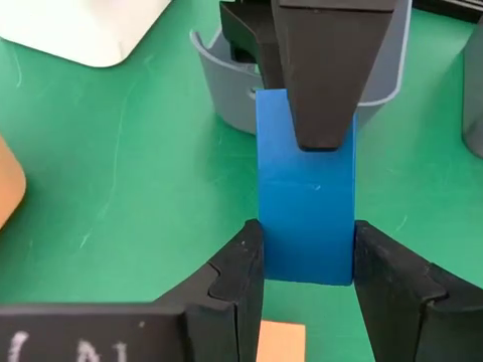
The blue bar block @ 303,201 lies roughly 0.7 in from the fingertips.
